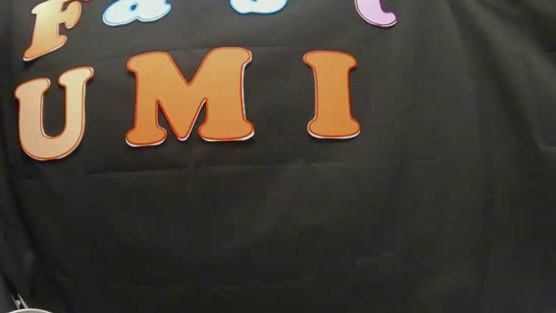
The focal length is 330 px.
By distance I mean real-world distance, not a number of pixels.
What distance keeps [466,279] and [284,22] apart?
49.78 inches

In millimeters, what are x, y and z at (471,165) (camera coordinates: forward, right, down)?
(1094, 724, 8)

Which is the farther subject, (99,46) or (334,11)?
(334,11)

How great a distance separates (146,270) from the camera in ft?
3.083

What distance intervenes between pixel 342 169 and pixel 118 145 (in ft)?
2.344

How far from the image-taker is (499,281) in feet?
3.165

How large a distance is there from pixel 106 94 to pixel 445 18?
1437 mm

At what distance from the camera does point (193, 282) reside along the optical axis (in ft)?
3.096

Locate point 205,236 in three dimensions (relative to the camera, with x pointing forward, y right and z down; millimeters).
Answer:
(956, -222, 272)

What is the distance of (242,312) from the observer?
94.8 centimetres

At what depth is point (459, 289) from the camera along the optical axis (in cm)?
100.4

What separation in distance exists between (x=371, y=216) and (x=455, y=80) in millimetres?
744

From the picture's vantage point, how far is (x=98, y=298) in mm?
932

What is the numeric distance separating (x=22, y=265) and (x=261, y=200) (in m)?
0.990

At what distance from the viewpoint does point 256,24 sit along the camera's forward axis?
1081mm

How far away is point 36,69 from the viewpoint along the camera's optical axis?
958 millimetres

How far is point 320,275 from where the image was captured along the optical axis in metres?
0.975

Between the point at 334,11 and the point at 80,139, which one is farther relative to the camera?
the point at 334,11

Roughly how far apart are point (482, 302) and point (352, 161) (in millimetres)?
844

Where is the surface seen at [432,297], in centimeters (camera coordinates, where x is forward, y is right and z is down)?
(99.5, 57.1, 56.0)

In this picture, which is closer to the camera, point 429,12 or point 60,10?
point 60,10
